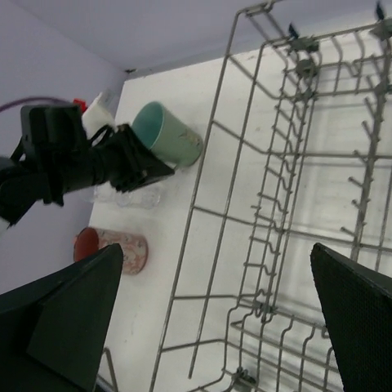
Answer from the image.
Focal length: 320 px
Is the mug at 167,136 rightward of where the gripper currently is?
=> nope
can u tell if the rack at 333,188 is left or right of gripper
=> right
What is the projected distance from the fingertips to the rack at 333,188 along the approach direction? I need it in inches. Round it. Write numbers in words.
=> nine inches
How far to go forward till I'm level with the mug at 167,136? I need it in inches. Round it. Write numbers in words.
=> fourteen inches
